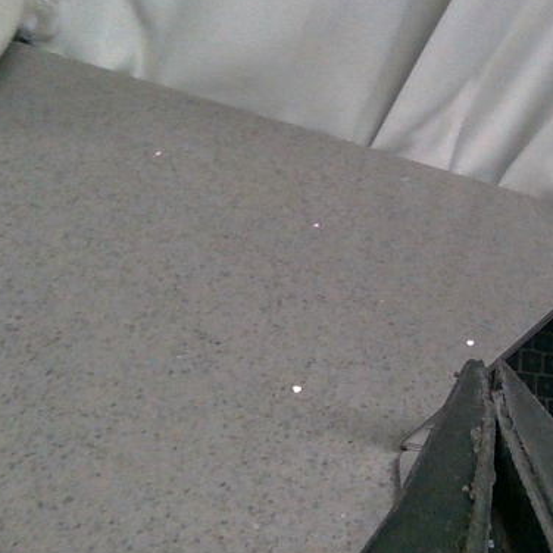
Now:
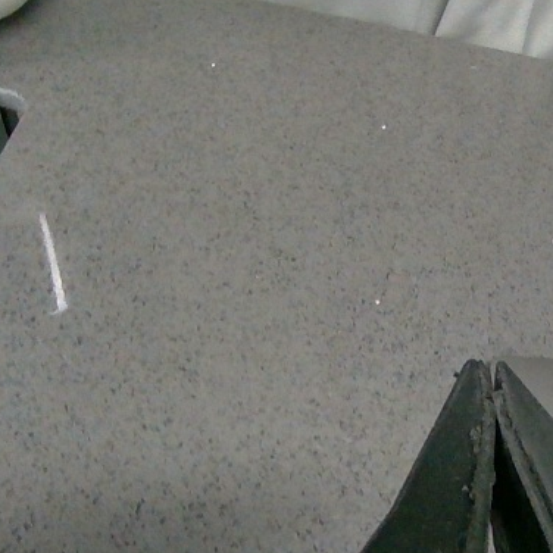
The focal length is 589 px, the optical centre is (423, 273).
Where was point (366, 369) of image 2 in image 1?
[280, 455]
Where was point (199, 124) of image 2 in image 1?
[137, 207]
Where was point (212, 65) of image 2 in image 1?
[157, 153]
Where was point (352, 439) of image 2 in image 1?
[260, 524]
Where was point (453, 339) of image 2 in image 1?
[368, 429]
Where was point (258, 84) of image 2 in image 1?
[199, 175]
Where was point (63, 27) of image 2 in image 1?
[12, 104]
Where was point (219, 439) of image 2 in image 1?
[122, 520]
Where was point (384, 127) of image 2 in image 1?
[317, 225]
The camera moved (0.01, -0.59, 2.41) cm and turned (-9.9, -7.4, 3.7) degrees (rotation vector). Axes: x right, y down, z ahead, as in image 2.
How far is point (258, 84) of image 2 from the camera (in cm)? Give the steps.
Same point in image 1: (199, 175)
Lens distortion: small
Corrected for the turn = (199, 175) rotated by (9.9, 7.4, -3.7) degrees = (266, 85)
Disparity in x = 266 - 258 = 8 px, too small to triangulate
Estimated depth ≈ 45.3 cm
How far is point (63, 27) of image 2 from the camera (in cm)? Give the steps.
Same point in image 1: (12, 104)
Lens distortion: too large to triangulate
Estimated depth ≈ 43.4 cm
